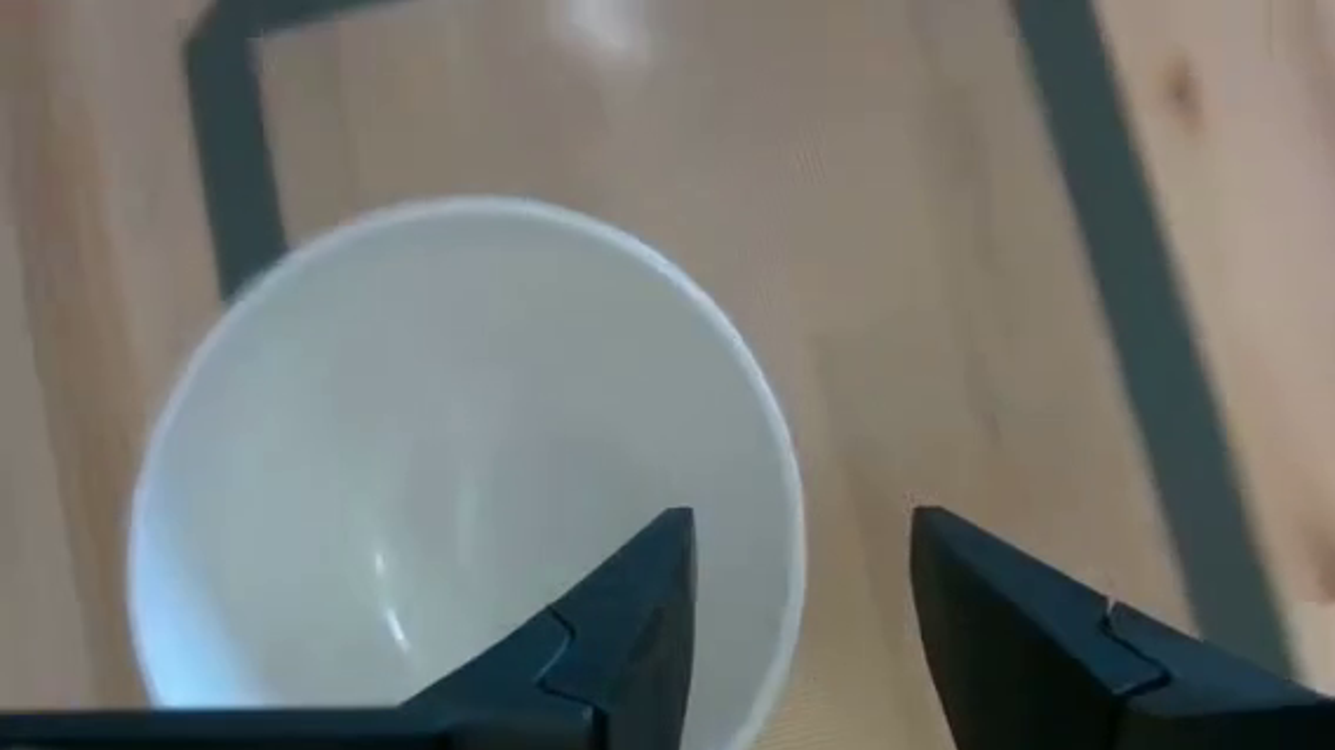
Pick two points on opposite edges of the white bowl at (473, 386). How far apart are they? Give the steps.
Actual span ≈ 14.5 cm
Edge pixels: (168, 408), (802, 566)
Apparent span = √((802 − 168)² + (566 − 408)²) = 653 px
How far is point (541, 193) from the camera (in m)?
0.246
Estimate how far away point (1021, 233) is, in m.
0.231
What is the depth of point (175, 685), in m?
0.165
